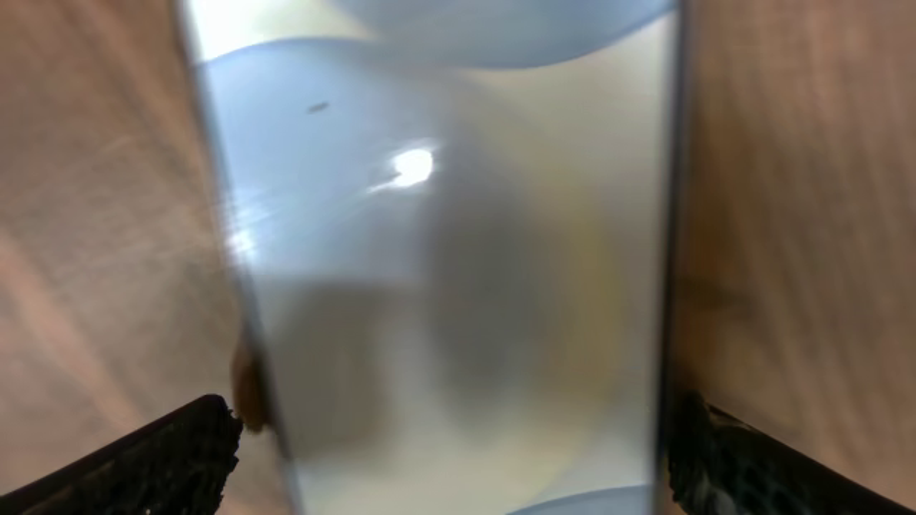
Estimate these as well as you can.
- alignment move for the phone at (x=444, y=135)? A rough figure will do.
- Left: 0 cm; up: 6 cm
